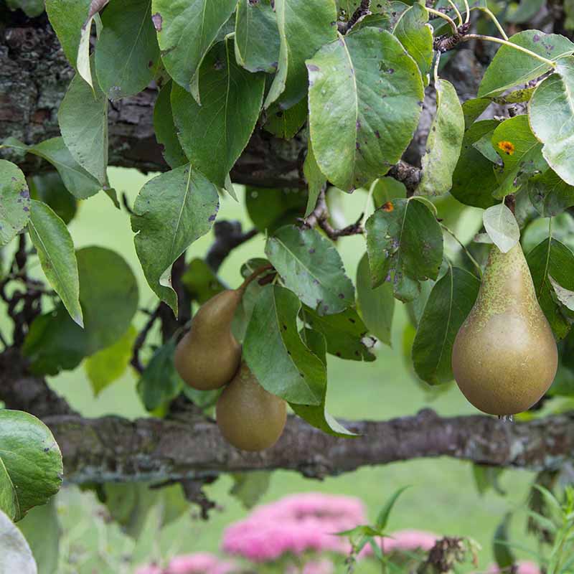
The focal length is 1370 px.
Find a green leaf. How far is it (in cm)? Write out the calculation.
Location: (361, 105)
Edges: (348, 189), (372, 27)
Span in the image = sqrt((372 - 348)**2 + (189 - 27)**2) = 164 px
True span ~ 10.0 cm
Depth = focal length * true span / span in the image = 1370 * 10.0 / 164 = 83.5 cm
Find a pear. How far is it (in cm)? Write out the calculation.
Location: (504, 340)
Edges: (501, 414), (508, 250)
Span in the image = sqrt((508 - 501)**2 + (414 - 250)**2) = 164 px
True span ~ 10.6 cm
Depth = focal length * true span / span in the image = 1370 * 10.6 / 164 = 88.5 cm
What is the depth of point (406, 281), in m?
0.956
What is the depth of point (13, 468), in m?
0.851
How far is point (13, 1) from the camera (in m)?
1.062
